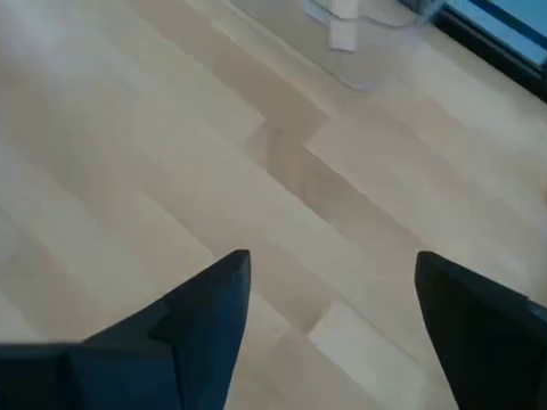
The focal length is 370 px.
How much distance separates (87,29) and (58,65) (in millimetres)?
57

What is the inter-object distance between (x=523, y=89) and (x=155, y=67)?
17.24 inches

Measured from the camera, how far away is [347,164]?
0.39m

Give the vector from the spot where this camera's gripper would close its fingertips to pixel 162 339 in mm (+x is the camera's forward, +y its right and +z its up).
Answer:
(-48, -36, -3)

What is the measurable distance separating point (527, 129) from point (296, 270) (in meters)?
0.32

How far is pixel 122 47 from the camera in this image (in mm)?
431

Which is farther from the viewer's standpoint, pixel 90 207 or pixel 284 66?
pixel 284 66

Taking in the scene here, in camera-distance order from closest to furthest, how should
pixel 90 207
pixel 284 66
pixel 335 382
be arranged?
1. pixel 335 382
2. pixel 90 207
3. pixel 284 66

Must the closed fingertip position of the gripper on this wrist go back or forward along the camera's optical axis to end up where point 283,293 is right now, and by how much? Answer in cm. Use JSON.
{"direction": "forward", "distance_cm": 23.5}

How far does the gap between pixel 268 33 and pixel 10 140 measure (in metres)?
0.30

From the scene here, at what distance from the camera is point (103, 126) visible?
15.63 inches

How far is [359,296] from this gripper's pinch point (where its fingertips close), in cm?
25.2

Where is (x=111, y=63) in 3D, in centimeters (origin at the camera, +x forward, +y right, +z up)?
(42.4, -18.1, 15.9)

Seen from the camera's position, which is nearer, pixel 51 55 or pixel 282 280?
pixel 282 280

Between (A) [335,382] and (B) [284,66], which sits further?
(B) [284,66]

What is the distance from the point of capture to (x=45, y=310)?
33.6cm

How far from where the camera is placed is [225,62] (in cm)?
42.5

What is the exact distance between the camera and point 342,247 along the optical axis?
0.36 meters

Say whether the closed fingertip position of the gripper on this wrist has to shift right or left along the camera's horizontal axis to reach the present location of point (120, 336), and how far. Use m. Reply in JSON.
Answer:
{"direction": "left", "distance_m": 0.044}

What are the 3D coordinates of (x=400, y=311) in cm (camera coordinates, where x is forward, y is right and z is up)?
(33.8, 12.0, -10.1)

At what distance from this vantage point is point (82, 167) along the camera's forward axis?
38.2cm

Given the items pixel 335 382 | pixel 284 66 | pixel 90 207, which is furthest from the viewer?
pixel 284 66

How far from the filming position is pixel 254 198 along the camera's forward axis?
372 millimetres

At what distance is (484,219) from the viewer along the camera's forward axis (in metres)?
0.37

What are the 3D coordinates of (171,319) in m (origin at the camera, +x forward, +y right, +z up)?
(0.066, -0.018, -0.020)

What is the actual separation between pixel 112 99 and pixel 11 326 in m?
0.24

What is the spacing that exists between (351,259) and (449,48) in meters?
0.30
